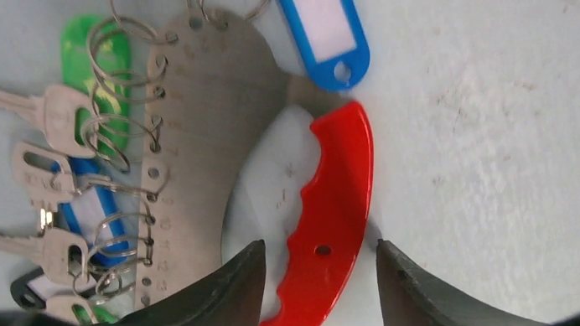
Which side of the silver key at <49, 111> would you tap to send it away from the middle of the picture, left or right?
right
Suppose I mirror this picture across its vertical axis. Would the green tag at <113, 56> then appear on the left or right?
right
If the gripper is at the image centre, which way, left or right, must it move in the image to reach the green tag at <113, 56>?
left
